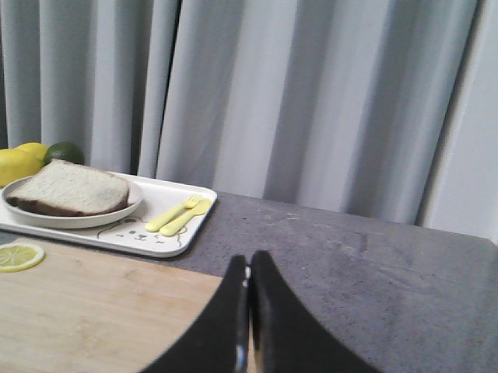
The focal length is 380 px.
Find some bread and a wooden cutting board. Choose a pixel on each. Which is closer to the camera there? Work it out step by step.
Bread: pixel (64, 189), depth ≈ 54.2 cm
Wooden cutting board: pixel (89, 311), depth ≈ 35.7 cm
Depths: 35.7 < 54.2
Closer to the camera: wooden cutting board
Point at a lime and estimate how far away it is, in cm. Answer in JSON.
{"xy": [66, 151], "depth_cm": 67.7}
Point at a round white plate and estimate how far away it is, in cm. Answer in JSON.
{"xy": [26, 217], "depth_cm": 50.4}
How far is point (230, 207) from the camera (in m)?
0.69
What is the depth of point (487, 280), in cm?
55.7
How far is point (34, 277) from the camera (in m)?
0.40
